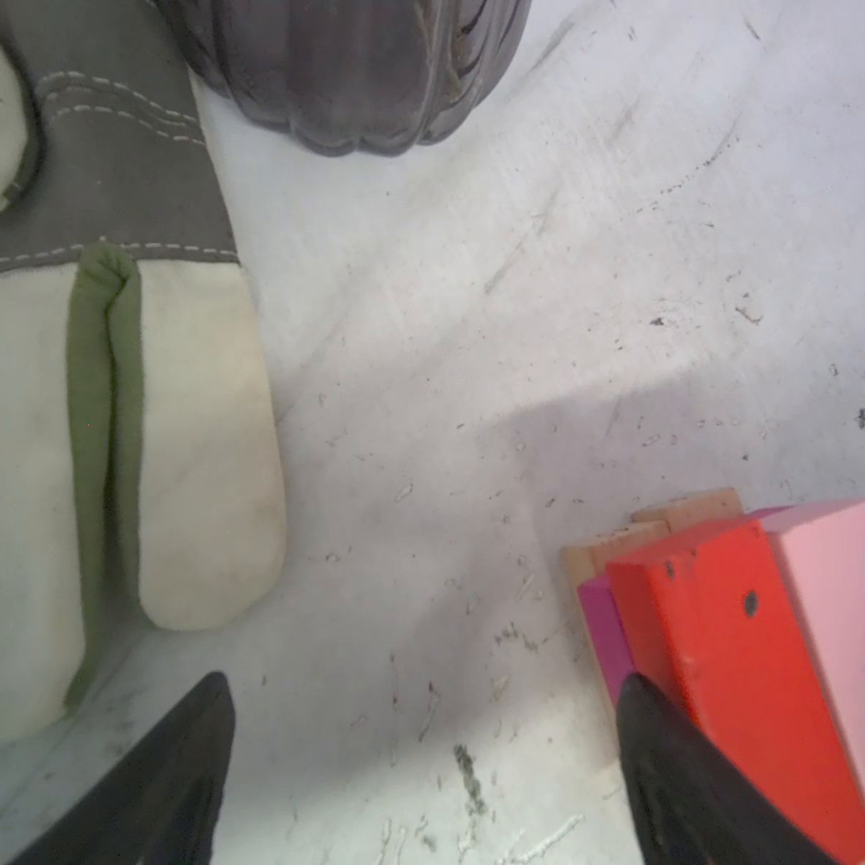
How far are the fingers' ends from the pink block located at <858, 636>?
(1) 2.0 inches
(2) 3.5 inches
2
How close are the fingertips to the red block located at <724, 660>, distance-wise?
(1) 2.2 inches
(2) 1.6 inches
1
